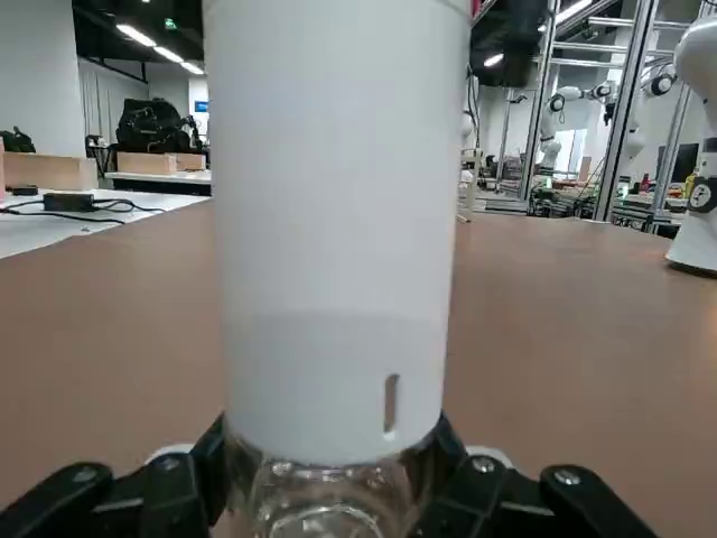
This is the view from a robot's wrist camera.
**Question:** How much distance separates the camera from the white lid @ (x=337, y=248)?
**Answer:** 8.4 centimeters

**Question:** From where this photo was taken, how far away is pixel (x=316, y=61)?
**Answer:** 7.6 centimeters

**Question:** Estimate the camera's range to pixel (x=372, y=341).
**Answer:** 9.0 centimeters

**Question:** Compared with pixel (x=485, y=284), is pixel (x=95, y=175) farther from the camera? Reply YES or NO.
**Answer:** YES

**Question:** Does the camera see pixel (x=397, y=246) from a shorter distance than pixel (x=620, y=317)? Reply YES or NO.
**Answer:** YES

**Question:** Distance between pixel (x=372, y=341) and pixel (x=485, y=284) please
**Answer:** 47.7 centimeters

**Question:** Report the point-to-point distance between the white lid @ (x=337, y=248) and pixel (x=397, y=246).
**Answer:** 1.2 centimeters

